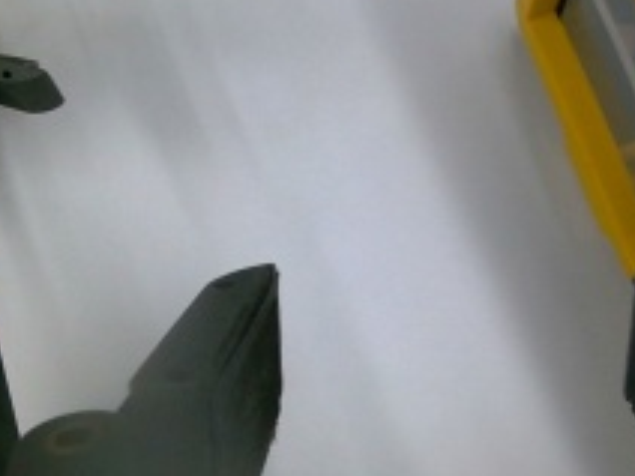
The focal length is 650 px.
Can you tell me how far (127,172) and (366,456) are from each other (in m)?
0.189

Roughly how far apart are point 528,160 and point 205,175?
167mm

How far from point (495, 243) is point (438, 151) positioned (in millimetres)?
57

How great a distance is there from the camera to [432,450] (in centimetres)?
29.9

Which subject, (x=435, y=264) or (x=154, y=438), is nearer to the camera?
(x=154, y=438)

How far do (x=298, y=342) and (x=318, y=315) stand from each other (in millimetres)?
17

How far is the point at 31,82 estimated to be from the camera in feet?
0.758

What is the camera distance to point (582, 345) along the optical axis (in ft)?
0.983

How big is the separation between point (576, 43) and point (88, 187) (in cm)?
25.5

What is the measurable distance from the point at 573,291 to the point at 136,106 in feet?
0.807

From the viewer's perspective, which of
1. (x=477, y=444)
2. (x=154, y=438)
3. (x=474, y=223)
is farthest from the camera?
(x=474, y=223)

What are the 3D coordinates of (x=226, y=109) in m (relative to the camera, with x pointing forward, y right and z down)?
(0.355, -0.046, -0.067)

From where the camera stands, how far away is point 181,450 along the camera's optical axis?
0.229 ft

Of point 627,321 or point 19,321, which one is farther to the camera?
point 19,321

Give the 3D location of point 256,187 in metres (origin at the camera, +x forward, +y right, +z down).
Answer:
(0.342, -0.030, -0.026)

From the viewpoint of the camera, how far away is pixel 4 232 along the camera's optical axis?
0.353 meters

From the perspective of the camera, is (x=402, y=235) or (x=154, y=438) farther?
(x=402, y=235)

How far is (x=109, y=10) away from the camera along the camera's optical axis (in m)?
0.378

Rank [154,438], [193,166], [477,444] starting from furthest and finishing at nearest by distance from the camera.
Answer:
[193,166] → [477,444] → [154,438]

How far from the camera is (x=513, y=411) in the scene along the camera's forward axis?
11.71 inches

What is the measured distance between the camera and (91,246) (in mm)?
345

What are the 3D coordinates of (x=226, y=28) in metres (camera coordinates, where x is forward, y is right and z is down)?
(0.366, -0.048, -0.113)

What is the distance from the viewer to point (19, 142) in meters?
0.365
